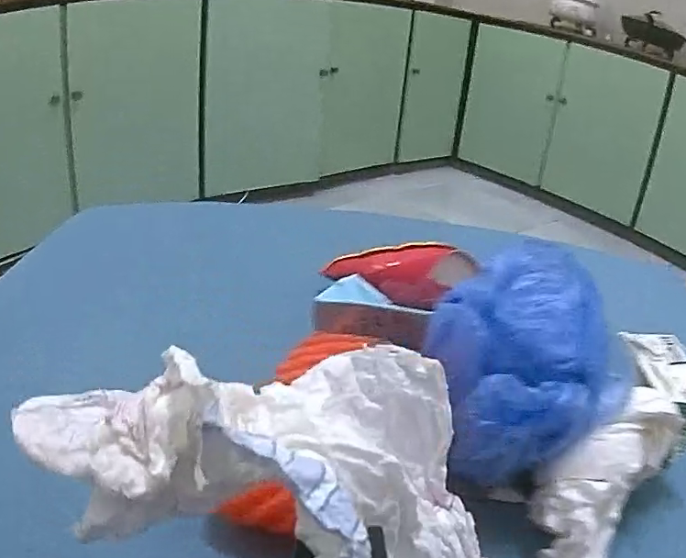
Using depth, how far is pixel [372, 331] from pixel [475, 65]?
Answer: ~8.3 ft
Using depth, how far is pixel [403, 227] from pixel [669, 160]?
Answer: ~6.4 ft
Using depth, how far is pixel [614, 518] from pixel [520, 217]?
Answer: ~6.8 ft
